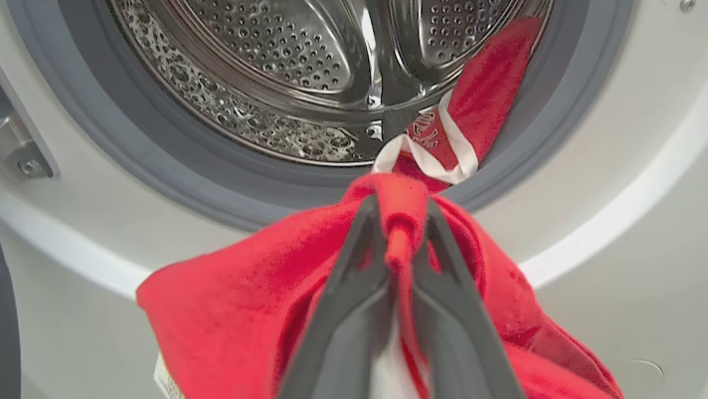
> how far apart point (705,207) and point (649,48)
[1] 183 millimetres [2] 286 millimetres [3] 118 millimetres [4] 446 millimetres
[3] 118 millimetres
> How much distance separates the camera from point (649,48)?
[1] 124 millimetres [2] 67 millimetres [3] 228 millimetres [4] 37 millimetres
[3] 228 millimetres
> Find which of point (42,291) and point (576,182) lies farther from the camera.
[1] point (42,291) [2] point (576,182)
[1] point (42,291)
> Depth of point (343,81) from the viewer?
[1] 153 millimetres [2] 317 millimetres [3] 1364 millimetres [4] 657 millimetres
[4] 657 millimetres
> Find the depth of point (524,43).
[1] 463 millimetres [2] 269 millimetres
[2] 269 millimetres
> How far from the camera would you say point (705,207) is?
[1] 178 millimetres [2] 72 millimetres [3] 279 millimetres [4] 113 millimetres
[3] 279 millimetres
